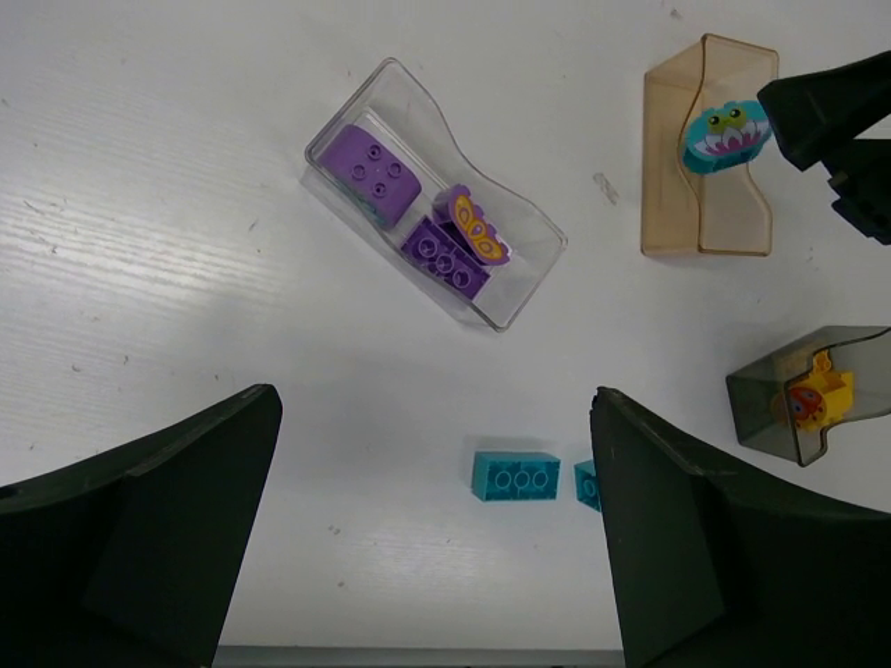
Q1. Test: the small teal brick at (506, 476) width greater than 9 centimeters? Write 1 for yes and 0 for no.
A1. 0

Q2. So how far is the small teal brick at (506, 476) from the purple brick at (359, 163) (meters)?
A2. 0.240 meters

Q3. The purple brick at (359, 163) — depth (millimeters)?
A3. 326 millimeters

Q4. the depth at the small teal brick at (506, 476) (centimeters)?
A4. 40.4 centimeters

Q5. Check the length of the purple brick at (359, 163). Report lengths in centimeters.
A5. 6.0 centimeters

